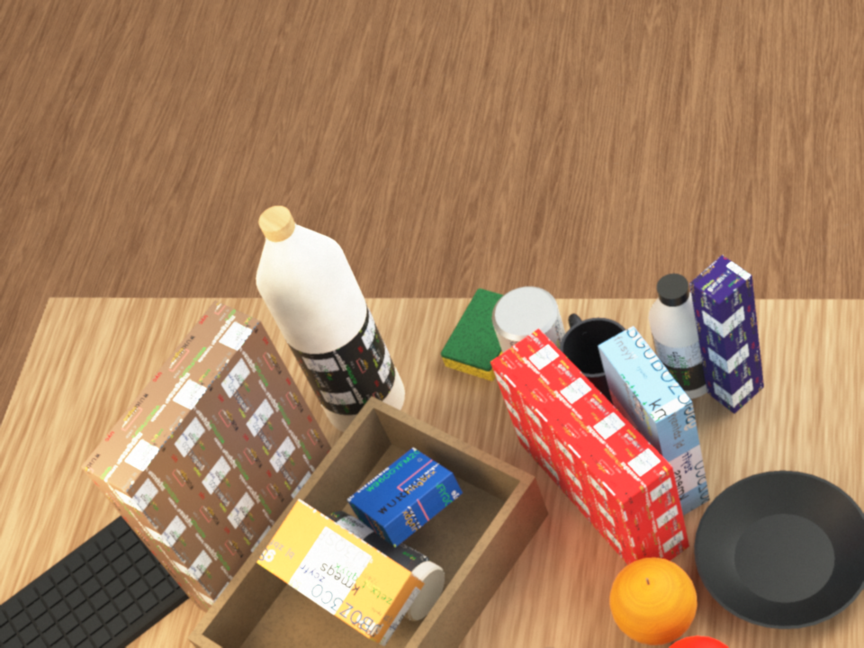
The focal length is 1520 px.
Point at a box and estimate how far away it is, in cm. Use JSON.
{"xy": [211, 452], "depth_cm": 135.8}
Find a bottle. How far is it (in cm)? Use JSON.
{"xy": [324, 319], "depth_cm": 144.3}
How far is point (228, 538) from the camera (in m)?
1.429
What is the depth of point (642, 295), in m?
2.590
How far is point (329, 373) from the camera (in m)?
1.512
